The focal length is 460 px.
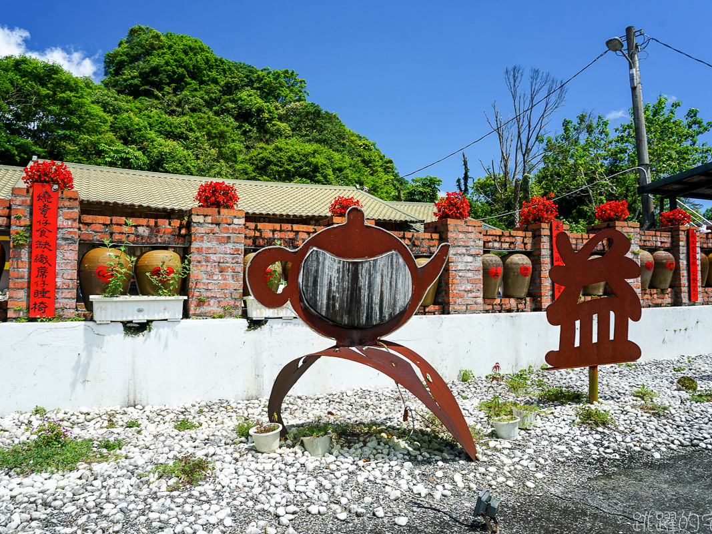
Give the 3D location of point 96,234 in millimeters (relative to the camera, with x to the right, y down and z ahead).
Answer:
(-2469, -308, 4358)

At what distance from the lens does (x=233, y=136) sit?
23522 millimetres

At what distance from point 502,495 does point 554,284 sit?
420cm

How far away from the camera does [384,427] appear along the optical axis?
382 cm

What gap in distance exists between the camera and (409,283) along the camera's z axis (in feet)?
11.7

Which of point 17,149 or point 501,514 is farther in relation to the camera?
point 17,149

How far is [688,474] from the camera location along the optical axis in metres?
3.21

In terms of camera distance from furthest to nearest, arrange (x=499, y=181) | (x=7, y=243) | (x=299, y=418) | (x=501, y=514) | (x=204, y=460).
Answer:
(x=499, y=181)
(x=7, y=243)
(x=299, y=418)
(x=204, y=460)
(x=501, y=514)

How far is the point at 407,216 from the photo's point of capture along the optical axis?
501 inches

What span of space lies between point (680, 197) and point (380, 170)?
19.8 meters

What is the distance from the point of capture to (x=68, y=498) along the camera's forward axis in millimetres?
2584

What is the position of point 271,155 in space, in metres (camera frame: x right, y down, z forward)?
(-3.86, -5.12, 21.16)

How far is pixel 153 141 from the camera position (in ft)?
62.7

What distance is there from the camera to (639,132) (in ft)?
33.3

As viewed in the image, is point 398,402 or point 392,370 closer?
point 392,370

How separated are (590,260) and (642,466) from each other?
1996 mm

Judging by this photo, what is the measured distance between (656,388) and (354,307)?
13.4ft

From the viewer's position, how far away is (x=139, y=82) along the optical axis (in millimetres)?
26307

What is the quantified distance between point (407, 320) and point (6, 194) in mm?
8900

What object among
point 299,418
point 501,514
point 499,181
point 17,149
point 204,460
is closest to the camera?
point 501,514

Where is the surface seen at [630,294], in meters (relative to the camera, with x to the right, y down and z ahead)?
(2.72, 0.27, 4.65)

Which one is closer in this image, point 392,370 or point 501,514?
point 501,514

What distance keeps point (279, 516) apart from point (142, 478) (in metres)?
0.98
